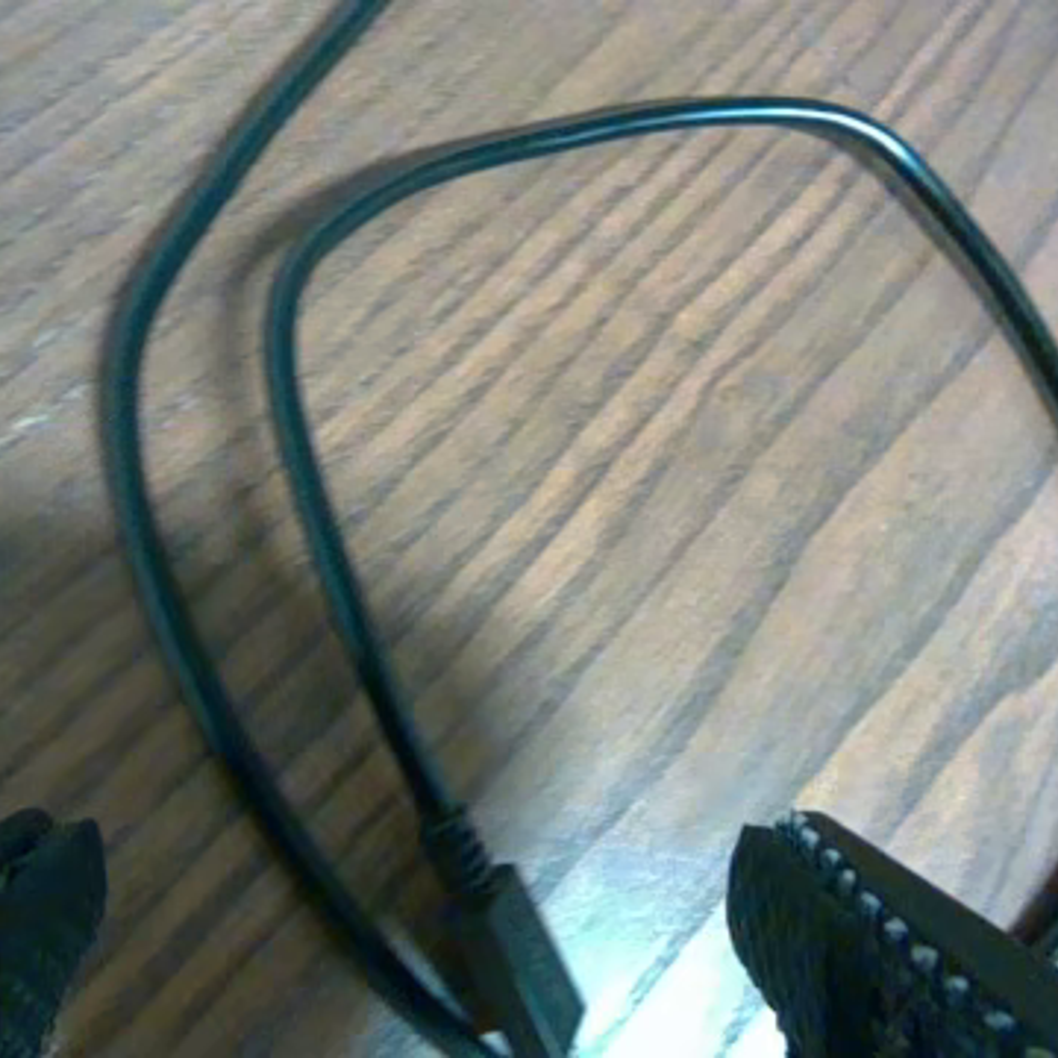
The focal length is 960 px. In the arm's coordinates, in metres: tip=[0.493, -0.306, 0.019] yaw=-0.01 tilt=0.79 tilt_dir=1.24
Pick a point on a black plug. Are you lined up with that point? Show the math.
Black plug: at (509, 974)
Where the gripper would land if lowered vertically: (358, 857)
Gap right in the image ~ 0.016 m
Gap up in the image ~ -0.013 m
Image right, in the arm's axes = (cos(yaw), sin(yaw)) = (cos(-0.01), sin(-0.01)) = (1.000, -0.010)
Image up, in the arm's axes = (-sin(yaw), cos(yaw)) = (0.010, 1.000)
Move = gap right * image right + gap up * image up = 0.016 * (1.000, -0.010) + (-0.013) * (0.010, 1.000) = (0.016, -0.013) m
Target = tip + move = (0.493, -0.306) + (0.016, -0.013) = (0.509, -0.319) m
Length of the move = sqrt(0.016**2 + (-0.013)**2) = 0.021 m
Lined up (within 0.02 m)? 0.021 >= 0.02, so no
